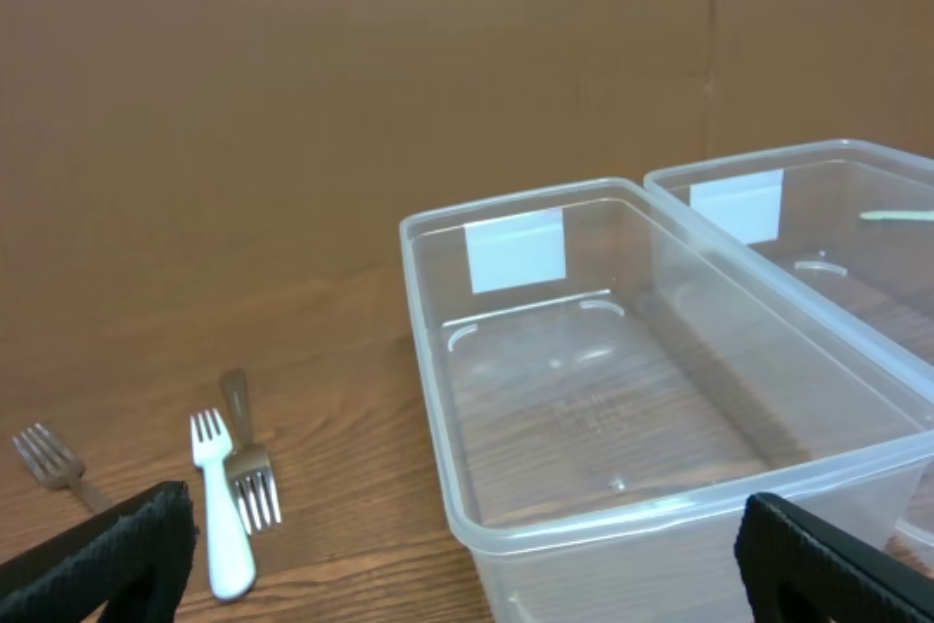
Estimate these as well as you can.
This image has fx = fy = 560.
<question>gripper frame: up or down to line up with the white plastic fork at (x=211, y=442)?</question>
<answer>down</answer>
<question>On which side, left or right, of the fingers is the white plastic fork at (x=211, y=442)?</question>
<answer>left</answer>
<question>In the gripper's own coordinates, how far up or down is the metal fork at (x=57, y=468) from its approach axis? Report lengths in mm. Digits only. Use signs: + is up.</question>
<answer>-191</answer>
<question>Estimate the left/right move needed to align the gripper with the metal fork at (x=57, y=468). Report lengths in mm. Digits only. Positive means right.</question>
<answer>-282</answer>
